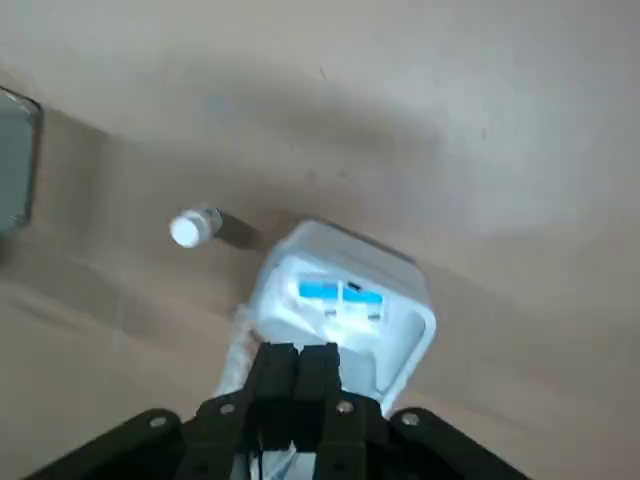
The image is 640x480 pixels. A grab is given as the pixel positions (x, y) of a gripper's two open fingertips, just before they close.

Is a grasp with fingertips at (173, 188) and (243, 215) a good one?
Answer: No

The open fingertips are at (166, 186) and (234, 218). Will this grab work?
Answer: No

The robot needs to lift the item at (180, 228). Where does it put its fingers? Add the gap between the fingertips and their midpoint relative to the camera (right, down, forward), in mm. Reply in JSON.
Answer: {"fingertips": [[167, 210], [234, 242]], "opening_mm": 82, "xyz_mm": [-134, -19, 422]}

